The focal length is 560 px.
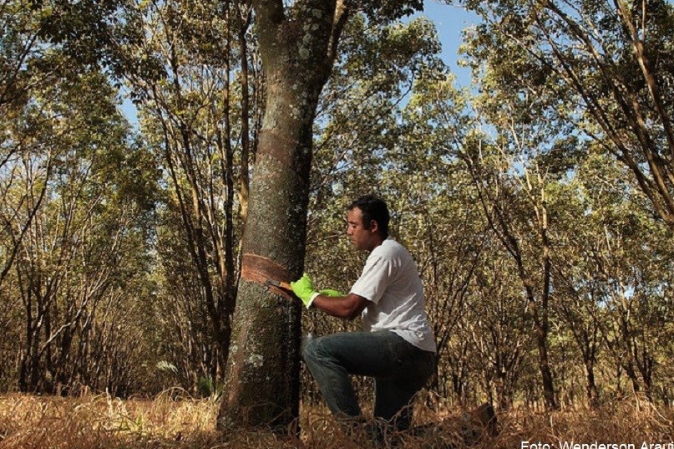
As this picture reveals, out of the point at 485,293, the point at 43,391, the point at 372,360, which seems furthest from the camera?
the point at 485,293

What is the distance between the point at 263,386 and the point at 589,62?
33.4 feet

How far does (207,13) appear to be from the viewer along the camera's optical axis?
10.6 meters

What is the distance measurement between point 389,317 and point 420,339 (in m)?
0.22

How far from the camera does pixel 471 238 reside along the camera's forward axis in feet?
57.7

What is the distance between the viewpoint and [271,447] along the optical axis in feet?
9.63

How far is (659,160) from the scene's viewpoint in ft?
28.5

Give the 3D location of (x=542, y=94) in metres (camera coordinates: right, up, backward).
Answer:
(4.65, 2.95, -12.75)

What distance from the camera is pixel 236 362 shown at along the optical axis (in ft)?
11.6

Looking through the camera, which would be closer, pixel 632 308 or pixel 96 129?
pixel 96 129

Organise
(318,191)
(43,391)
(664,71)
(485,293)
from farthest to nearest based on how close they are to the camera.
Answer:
(485,293)
(43,391)
(318,191)
(664,71)

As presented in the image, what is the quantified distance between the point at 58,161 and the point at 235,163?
549 centimetres

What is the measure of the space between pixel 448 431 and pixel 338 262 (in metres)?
17.3

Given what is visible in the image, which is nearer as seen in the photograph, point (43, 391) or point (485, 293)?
point (43, 391)

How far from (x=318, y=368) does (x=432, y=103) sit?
42.4 feet

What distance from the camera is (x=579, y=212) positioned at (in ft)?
59.2

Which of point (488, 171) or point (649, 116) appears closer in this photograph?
point (649, 116)

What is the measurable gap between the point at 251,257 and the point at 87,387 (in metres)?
2.27

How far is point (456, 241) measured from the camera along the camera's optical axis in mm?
17556

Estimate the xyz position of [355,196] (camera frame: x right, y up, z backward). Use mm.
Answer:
(520, 802, -15977)

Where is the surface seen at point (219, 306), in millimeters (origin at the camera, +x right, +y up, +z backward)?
(-2318, -1612, -11139)

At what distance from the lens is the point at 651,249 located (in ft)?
61.3

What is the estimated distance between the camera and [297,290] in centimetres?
344
